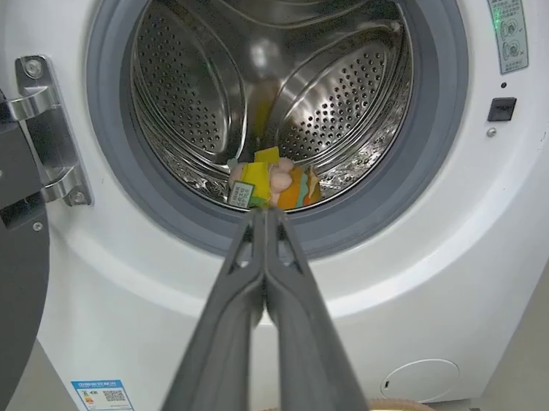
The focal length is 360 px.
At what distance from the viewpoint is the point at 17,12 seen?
10.58 inches

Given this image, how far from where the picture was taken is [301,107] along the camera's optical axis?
635 mm

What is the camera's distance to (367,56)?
572 mm

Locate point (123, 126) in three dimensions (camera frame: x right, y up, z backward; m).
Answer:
(-0.139, 0.072, -0.322)

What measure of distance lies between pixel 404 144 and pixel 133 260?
0.33 metres

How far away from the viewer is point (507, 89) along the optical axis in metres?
0.32

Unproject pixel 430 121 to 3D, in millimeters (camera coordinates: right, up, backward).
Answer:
(149, 81, -340)

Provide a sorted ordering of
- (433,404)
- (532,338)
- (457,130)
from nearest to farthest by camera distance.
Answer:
(457,130) → (433,404) → (532,338)

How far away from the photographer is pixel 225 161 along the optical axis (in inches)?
24.95

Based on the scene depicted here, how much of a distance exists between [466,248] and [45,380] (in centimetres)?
71.4

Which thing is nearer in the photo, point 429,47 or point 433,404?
point 429,47

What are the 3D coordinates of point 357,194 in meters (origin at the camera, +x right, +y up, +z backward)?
(0.099, 0.013, -0.434)

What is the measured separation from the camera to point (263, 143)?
65.9 centimetres

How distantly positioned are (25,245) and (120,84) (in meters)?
0.16

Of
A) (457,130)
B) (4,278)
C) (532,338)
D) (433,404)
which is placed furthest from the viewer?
(532,338)

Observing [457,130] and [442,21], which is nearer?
[442,21]

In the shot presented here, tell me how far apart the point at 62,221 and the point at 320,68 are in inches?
18.02

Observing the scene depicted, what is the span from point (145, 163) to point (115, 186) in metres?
0.04

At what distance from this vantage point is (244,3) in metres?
0.52

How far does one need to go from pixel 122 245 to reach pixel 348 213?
0.26 meters

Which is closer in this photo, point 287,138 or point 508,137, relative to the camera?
point 508,137

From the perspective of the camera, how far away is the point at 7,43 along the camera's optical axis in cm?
27.8

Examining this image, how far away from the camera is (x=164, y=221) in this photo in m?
0.37
